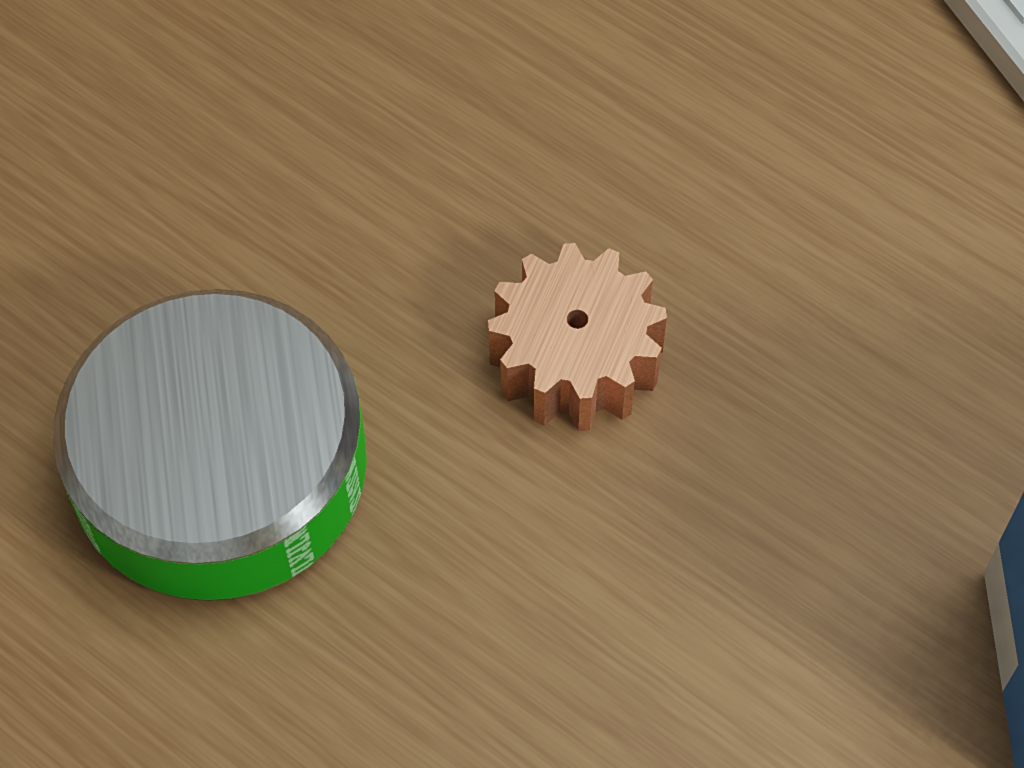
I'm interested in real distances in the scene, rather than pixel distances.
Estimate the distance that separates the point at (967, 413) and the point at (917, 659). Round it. 8 centimetres
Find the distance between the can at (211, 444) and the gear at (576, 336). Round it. 11 centimetres
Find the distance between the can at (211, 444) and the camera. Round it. 58 centimetres
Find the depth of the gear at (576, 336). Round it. 61 centimetres
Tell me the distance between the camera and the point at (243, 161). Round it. 66 centimetres
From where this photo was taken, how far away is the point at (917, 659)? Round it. 58 centimetres
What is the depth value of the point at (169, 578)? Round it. 58 centimetres
